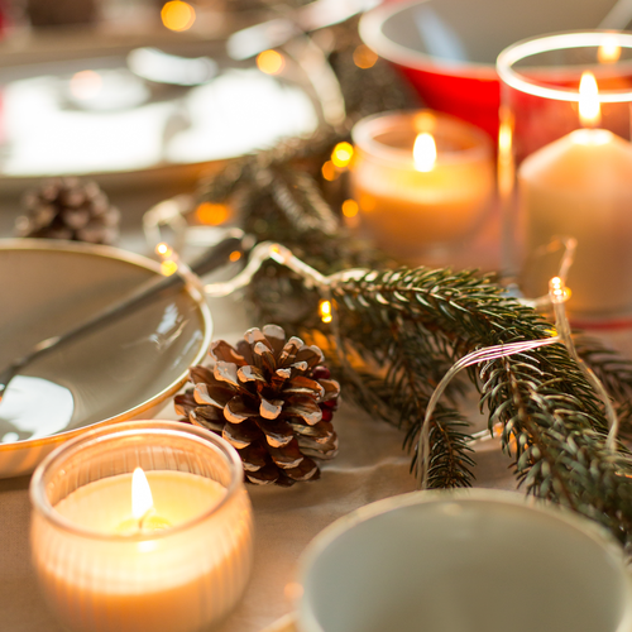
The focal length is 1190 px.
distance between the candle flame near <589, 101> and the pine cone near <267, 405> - 19.6 centimetres
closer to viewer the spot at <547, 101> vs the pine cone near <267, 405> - The pine cone near <267, 405>
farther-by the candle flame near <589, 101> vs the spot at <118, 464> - 11.2 centimetres
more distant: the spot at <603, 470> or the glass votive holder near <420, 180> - The glass votive holder near <420, 180>
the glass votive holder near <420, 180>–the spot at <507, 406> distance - 20.0 centimetres
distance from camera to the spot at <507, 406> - 38.3 centimetres
